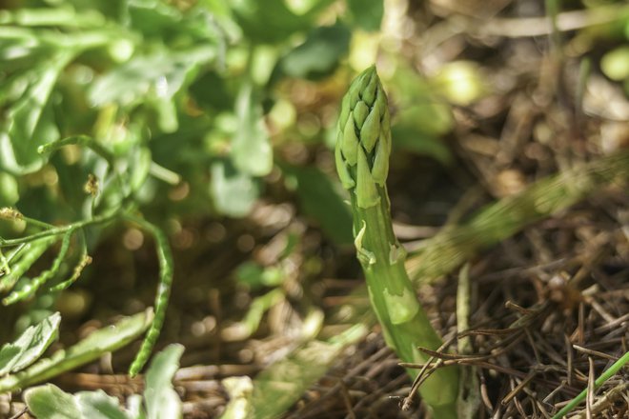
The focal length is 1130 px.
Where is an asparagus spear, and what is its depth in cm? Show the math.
Location: (380, 238)
Edges: (352, 84), (435, 415)
Span in the image = √((435 − 352)² + (415 − 84)²) = 341 px
True span ≈ 10.6 cm
Depth = focal length × true span / span in the image = 1130 × 10.6 / 341 = 35.1 cm
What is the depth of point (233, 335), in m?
0.45
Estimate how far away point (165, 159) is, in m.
0.42
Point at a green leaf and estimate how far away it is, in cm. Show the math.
Location: (150, 76)
Edges: (88, 97), (215, 53)
Span in the image = √((215 − 88)² + (97 − 53)²) = 134 px
True span ≈ 4.9 cm
Depth = focal length × true span / span in the image = 1130 × 4.9 / 134 = 41.3 cm
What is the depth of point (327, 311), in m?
0.45
